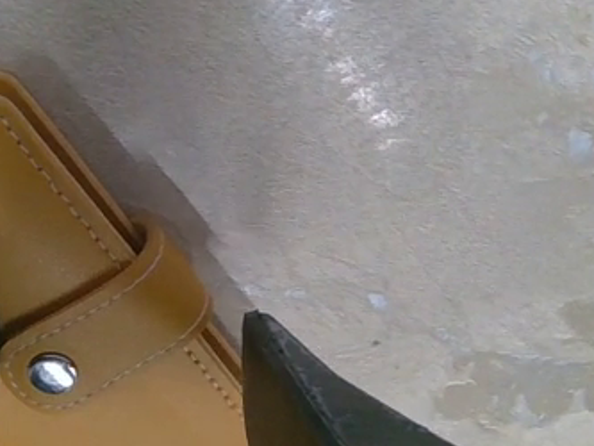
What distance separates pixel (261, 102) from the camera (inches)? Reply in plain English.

About 5.7 inches.

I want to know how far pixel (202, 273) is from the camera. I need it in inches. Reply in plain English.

Pixel (202, 273) sits about 6.5 inches away.

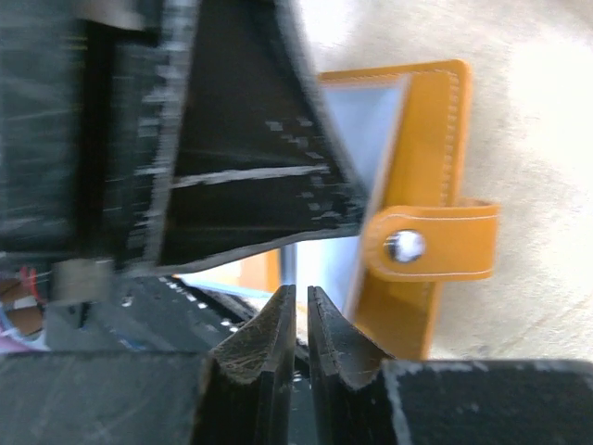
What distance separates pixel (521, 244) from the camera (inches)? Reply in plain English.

About 5.5 inches.

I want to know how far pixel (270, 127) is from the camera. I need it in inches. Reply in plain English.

Pixel (270, 127) sits about 4.0 inches away.

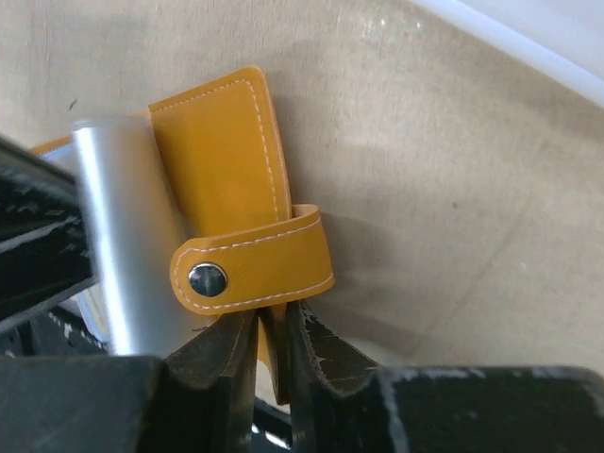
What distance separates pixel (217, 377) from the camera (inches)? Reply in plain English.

About 2.6 inches.

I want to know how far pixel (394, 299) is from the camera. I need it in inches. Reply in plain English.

Pixel (394, 299) sits about 5.4 inches away.

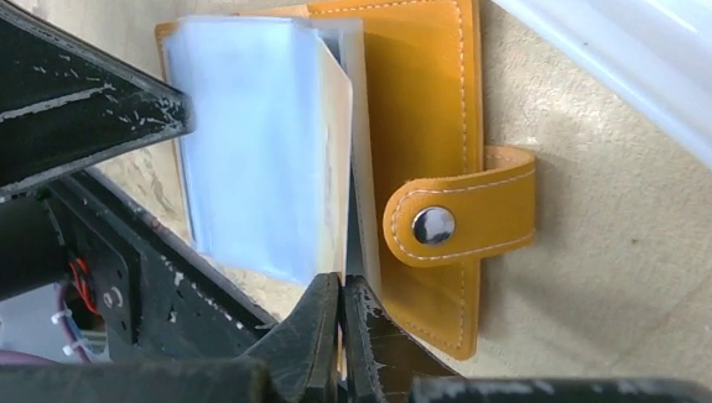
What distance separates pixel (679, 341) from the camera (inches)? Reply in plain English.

About 5.0 inches.

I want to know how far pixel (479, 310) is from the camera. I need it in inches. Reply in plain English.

Pixel (479, 310) sits about 6.4 inches away.

